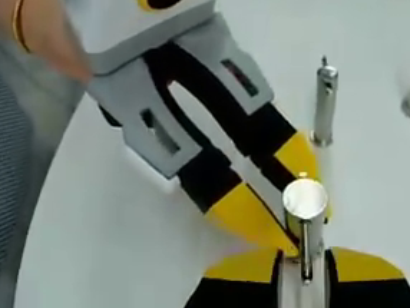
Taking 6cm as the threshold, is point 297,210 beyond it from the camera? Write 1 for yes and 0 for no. 1
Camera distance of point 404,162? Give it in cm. 18.3
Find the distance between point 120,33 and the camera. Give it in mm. 120
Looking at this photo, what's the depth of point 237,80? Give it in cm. 15.4
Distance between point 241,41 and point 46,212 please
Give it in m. 0.261
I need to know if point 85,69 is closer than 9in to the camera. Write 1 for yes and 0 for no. 1
